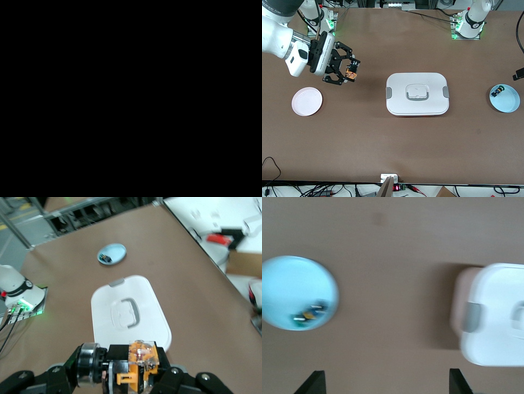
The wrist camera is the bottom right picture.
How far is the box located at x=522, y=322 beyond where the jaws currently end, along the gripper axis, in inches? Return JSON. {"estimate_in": 11.9}
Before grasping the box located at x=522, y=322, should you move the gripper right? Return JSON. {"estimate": true}
